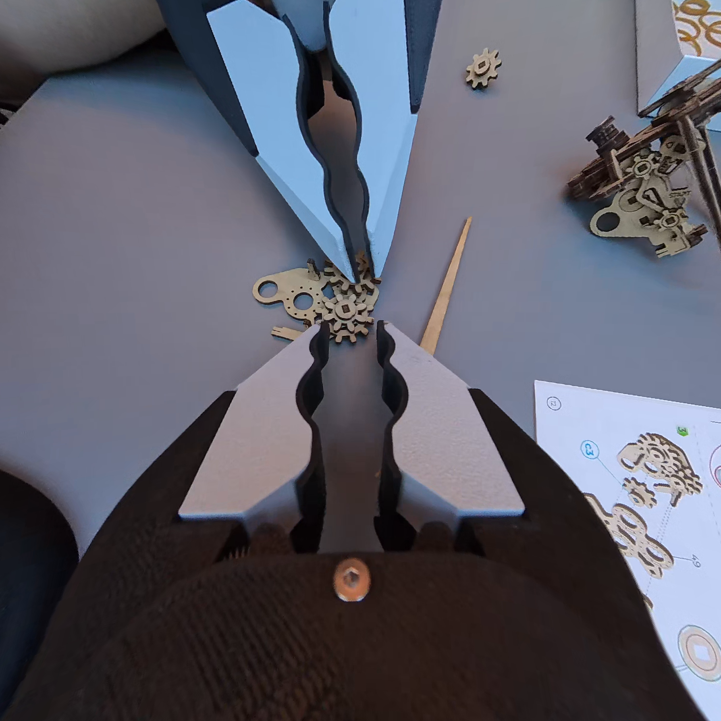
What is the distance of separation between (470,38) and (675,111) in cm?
17.7

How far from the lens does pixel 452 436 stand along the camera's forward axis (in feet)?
0.265

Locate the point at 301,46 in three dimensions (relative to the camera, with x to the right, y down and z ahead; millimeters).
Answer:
(-21, -110, 111)

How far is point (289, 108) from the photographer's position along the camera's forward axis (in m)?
0.115

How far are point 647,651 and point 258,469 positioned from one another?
0.229ft

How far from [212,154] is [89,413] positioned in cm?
16.5

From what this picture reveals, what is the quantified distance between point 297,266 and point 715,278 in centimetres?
22.5

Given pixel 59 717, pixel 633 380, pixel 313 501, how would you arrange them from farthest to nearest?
pixel 633 380 > pixel 313 501 > pixel 59 717

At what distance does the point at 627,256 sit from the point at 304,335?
18.5cm

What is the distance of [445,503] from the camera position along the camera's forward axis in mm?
66

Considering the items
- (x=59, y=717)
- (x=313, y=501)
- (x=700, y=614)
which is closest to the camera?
(x=59, y=717)

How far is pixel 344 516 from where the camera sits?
0.449 feet

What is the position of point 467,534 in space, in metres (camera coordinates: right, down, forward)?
(0.020, 0.033, 0.063)

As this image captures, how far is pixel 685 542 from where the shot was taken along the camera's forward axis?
0.440ft

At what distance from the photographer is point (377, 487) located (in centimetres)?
14.1

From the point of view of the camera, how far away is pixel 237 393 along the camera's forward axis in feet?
0.308

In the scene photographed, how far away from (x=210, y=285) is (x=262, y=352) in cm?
4.9

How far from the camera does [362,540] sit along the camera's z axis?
0.440 ft

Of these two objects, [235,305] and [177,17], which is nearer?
[177,17]

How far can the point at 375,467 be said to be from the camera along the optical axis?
0.470ft

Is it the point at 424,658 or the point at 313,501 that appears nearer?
the point at 424,658

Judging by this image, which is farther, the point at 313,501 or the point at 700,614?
the point at 700,614

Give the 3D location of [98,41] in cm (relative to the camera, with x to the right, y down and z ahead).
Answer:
(-17.1, -20.8, 20.6)
